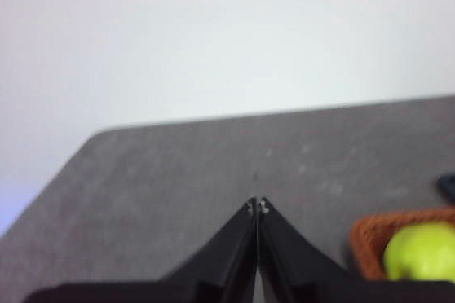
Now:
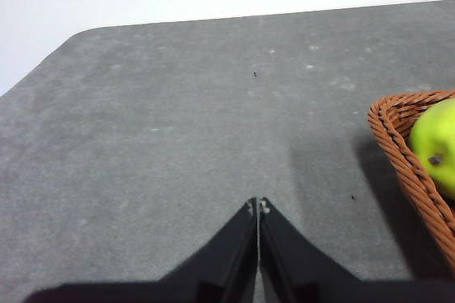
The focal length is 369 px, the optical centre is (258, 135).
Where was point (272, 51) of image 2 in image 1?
[269, 153]
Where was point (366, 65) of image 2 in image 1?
[351, 168]
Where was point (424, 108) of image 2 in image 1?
[395, 230]
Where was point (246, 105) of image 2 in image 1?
hidden
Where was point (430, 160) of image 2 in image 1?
hidden
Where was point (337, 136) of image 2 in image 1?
[327, 243]
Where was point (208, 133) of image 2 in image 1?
hidden
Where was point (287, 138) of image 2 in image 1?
hidden
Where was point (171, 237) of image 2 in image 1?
out of view
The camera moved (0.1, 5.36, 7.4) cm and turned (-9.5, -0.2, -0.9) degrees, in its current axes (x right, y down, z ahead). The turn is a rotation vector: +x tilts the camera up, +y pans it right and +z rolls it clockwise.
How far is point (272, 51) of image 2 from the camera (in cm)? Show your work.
In image 1: (269, 153)
Lens distortion: small
With the camera's turn undone = (269, 153) rotated by (9.5, 0.2, 0.9) degrees = (271, 92)
Disparity in y = 92 - 51 = 41 px
Pixels from centre = 92 - 135 = -43 px
Depth = (focal length * move down - pixels from centre * move ahead) / disparity = (369 * 5.36 - (-43) * 7.4) / 41 = (1977.84 - (-318.2)) / 41 = 2296.04 / 41 = 56.0 cm
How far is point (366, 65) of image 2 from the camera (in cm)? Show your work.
In image 1: (351, 168)
Lens distortion: small
With the camera's turn undone = (351, 168) rotated by (9.5, 0.2, 0.9) degrees = (352, 108)
Disparity in y = 108 - 65 = 43 px
Pixels from centre = 108 - 135 = -27 px
Depth = (focal length * move down - pixels from centre * move ahead) / disparity = (369 * 5.36 - (-27) * 7.4) / 43 = (1977.84 - (-199.8)) / 43 = 2177.64 / 43 = 50.6 cm
